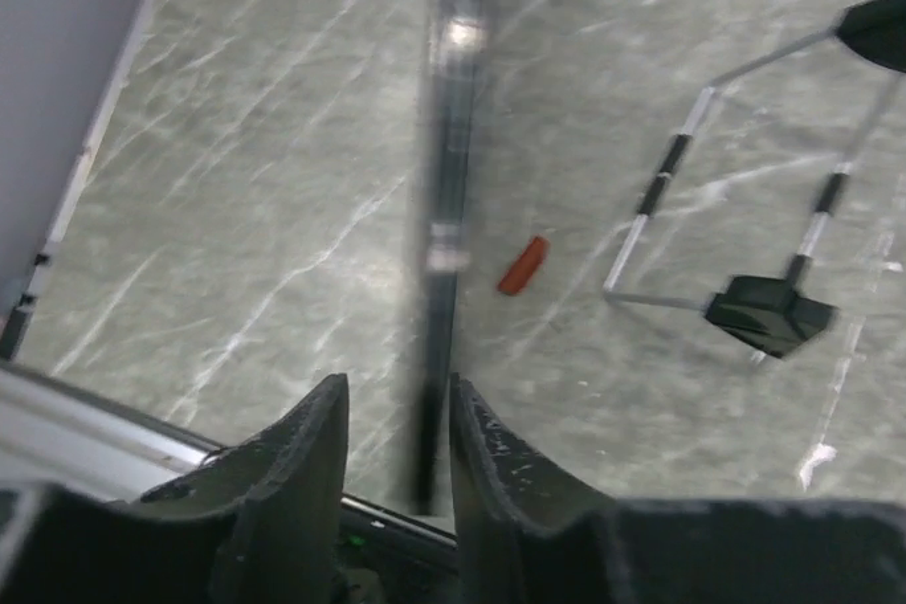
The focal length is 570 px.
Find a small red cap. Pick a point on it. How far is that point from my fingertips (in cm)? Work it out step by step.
Where the fingertips would meet: pixel (401, 388), depth ~ 14.9 cm
Small red cap: pixel (523, 265), depth ~ 35.8 cm
Ahead = object depth - fingertip depth = 35.8 - 14.9 = 20.9 cm
Right of the fingertips ~ 6.8 cm
Down from the fingertips ~ -5.2 cm
Distance = sqrt(ahead**2 + right**2 + down**2) = sqrt(20.9**2 + 6.8**2 + (-5.2)**2) = 22.6 cm
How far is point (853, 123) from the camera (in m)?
0.363
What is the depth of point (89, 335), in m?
0.374
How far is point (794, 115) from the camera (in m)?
0.364
